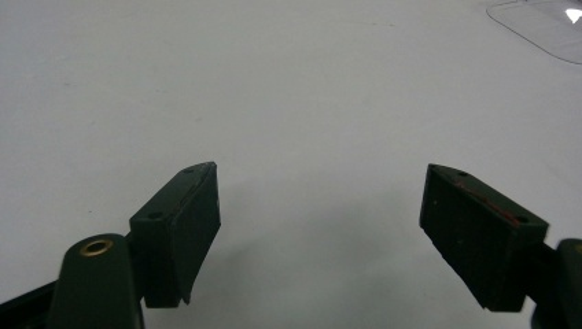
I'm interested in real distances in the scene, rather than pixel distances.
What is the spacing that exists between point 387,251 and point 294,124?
3.15 inches

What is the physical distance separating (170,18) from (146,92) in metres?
0.085

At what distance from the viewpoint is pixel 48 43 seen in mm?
196

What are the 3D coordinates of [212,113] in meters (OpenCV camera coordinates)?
(-0.044, -0.029, 0.164)

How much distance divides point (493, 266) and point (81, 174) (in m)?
0.160

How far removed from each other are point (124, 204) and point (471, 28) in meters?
0.274

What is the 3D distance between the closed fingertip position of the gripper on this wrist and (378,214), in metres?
0.037

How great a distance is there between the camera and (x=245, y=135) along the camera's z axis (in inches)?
6.13

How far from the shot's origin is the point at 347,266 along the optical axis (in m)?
0.117

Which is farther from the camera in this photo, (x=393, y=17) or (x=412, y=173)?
(x=393, y=17)

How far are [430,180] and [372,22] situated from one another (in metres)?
0.185

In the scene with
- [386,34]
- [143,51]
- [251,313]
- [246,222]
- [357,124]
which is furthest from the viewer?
[386,34]

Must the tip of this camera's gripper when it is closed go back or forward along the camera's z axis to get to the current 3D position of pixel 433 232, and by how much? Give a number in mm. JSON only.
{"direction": "back", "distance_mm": 21}

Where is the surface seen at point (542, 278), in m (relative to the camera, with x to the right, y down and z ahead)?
(0.053, 0.024, 0.062)

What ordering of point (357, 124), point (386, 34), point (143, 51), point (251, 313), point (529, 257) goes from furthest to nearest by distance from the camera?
point (386, 34)
point (143, 51)
point (357, 124)
point (251, 313)
point (529, 257)

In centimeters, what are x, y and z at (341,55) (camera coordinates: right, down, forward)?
(3.4, -7.5, 20.4)

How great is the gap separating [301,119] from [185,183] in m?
0.094

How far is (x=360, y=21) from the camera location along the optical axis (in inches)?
9.19

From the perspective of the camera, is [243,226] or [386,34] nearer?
[243,226]

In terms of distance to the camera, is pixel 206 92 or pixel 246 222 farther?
pixel 206 92

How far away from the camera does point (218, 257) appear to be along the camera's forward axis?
0.117 m

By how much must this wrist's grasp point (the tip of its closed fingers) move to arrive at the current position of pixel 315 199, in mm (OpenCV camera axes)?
(1, 8, 21)

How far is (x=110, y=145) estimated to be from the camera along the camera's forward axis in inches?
5.80

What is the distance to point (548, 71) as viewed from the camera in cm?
20.5

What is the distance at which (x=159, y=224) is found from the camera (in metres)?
0.063

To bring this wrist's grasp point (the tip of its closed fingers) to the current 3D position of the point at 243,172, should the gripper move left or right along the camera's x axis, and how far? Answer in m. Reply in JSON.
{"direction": "left", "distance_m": 0.032}

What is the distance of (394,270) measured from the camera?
116 millimetres
